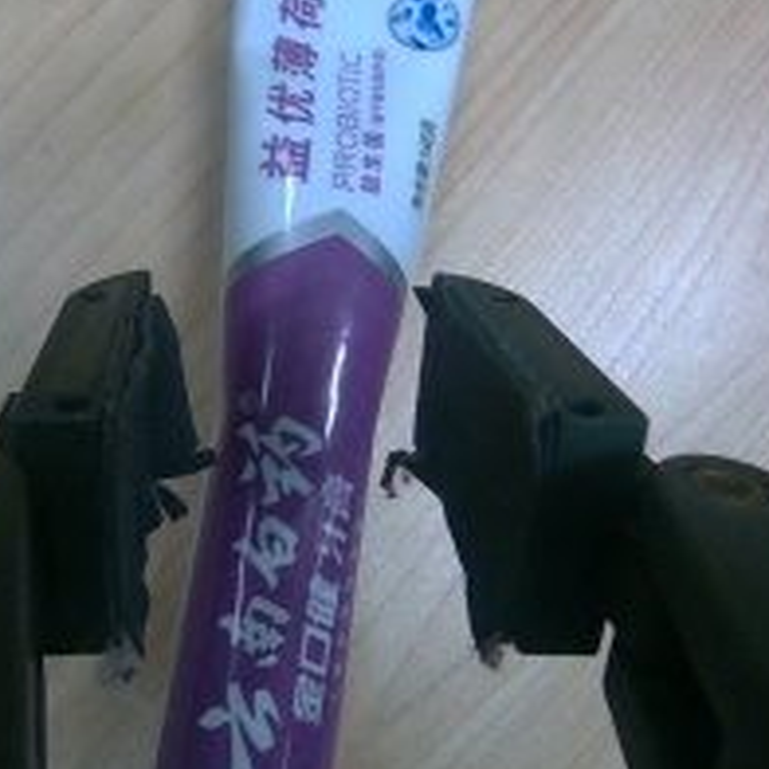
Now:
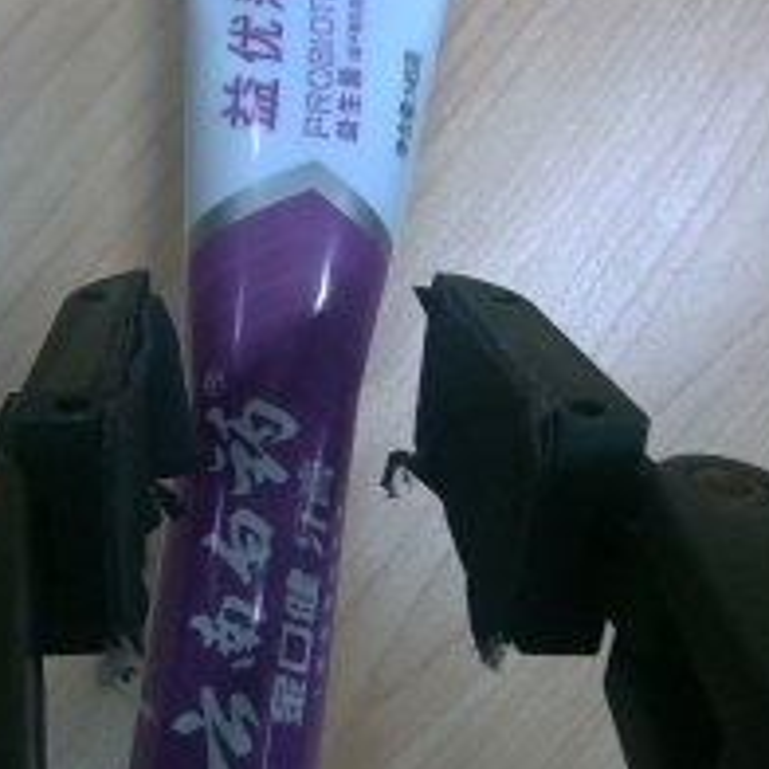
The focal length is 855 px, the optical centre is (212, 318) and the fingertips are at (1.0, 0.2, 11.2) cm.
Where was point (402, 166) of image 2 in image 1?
[417, 219]
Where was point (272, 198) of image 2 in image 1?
[302, 241]
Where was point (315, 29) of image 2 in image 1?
[343, 98]
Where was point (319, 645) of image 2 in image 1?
[337, 650]
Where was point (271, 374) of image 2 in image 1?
[299, 396]
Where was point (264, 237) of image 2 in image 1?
[295, 275]
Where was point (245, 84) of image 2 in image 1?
[281, 142]
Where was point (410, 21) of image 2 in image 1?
[425, 94]
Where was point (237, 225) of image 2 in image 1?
[270, 264]
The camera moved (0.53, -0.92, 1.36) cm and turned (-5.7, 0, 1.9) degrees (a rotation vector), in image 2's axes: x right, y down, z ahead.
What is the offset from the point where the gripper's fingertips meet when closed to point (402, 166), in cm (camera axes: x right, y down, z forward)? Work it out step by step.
In image 1: (417, 219)
Lens distortion: small
With the camera's turn undone = (417, 219) rotated by (5.7, 0, -1.9) degrees = (416, 125)
Shift in y = 125 - 166 = -41 px
Pixels from centre = 125 - 318 = -193 px
Depth = (focal length × move down - pixels from centre × move ahead) / shift = (855 × (-0.92) - (-193) × 1.36) / (-41) = (-786.6 - (-262.48)) / (-41) = -524.12 / (-41) = 12.8 cm
Right of the camera = (x - centre x) × depth / focal length = (402 - 212) × 12.8 / 855 = 2.8 cm
Down from the camera = (y - centre y) × depth / focal length = (166 - 318) × 12.8 / 855 = -2.3 cm
Offset = (right, down, depth) - fingertips = (2.8, -2.3, 12.8) - (1.0, 0.2, 11.2) = (1.8, -2.5, 1.6) cm
Is that point where the fingertips would close? no
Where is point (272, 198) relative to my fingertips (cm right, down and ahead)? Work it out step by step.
In image 1: (302, 241)
Lens distortion: small
With the camera's turn undone = (302, 241) rotated by (5.7, 0, -1.9) degrees = (299, 151)
Shift in y = 151 - 198 = -47 px
Pixels from centre = 151 - 318 = -167 px
Depth = (focal length × move down - pixels from centre × move ahead) / shift = (855 × (-0.92) - (-167) × 1.36) / (-47) = (-786.6 - (-227.12)) / (-47) = -559.48 / (-47) = 11.9 cm
Right of the camera = (x - centre x) × depth / focal length = (272 - 212) × 11.9 / 855 = 0.8 cm
Down from the camera = (y - centre y) × depth / focal length = (198 - 318) × 11.9 / 855 = -1.7 cm
Offset = (right, down, depth) - fingertips = (0.8, -1.7, 11.9) - (1.0, 0.2, 11.2) = (-0.2, -1.9, 0.7) cm
Is that point where the fingertips would close? maybe
